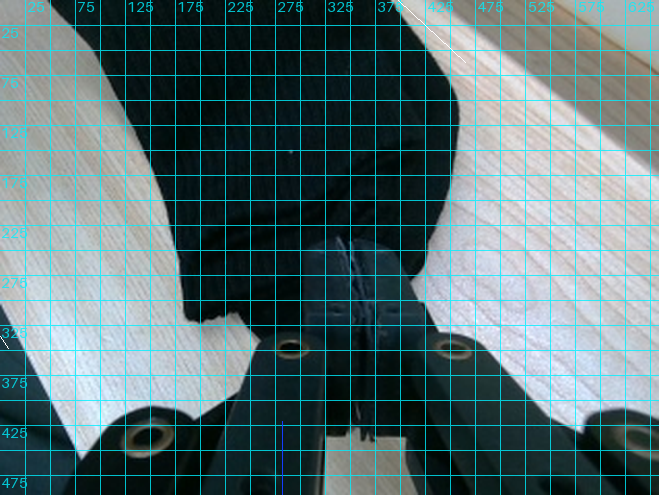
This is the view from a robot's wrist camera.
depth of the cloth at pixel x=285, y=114 About 4.7 inches.
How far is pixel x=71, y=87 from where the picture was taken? About 6.7 inches.
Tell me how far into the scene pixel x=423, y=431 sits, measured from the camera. About 2.7 inches.
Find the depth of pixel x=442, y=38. About 6.1 inches.
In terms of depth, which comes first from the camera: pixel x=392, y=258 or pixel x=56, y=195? Pixel x=392, y=258.
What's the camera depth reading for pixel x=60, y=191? About 6.2 inches.
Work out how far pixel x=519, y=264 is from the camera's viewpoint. About 5.2 inches.
